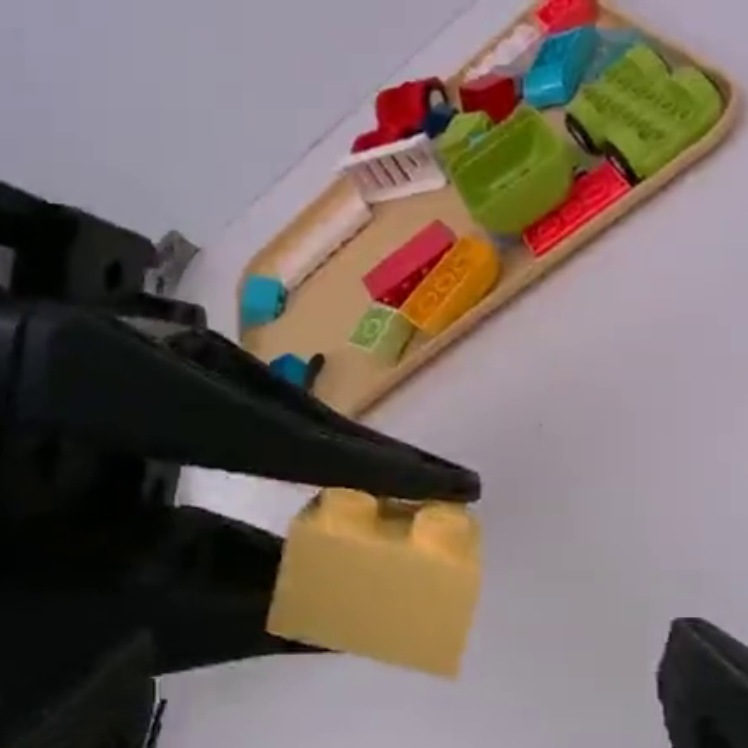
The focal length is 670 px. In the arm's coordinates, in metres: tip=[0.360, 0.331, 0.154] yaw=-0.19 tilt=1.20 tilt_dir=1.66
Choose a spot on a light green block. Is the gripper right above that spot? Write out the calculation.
Light green block: pixel (380, 334)
Where the gripper would land: (461, 679)
Error right in the image: about -0.137 m
Error up in the image: about 0.268 m
Image right, in the arm's axes = (cos(yaw), sin(yaw)) = (cos(-0.19), sin(-0.19)) = (0.982, -0.189)
Image up, in the arm's axes = (-sin(yaw), cos(yaw)) = (0.189, 0.982)
Move = error right * image right + error up * image up = -0.137 * (0.982, -0.189) + 0.268 * (0.189, 0.982) = (-0.084, 0.289) m
Target = tip + move = (0.360, 0.331) + (-0.084, 0.289) = (0.276, 0.620) m
Distance to move = sqrt((-0.084)^2 + 0.289^2) = 0.301 m
Lined up (within 0.02 m)? 0.301 >= 0.02, so no
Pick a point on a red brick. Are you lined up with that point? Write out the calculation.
Red brick: pixel (577, 206)
Where the gripper would land: (461, 679)
Error right in the image: about -0.001 m
Error up in the image: about 0.301 m
Image right, in the arm's axes = (cos(yaw), sin(yaw)) = (cos(-0.19), sin(-0.19)) = (0.982, -0.189)
Image up, in the arm's axes = (-sin(yaw), cos(yaw)) = (0.189, 0.982)
Move = error right * image right + error up * image up = -0.001 * (0.982, -0.189) + 0.301 * (0.189, 0.982) = (0.056, 0.296) m
Target = tip + move = (0.360, 0.331) + (0.056, 0.296) = (0.416, 0.627) m
Distance to move = sqrt(0.056^2 + 0.296^2) = 0.301 m
Lined up (within 0.02 m)? 0.301 >= 0.02, so no
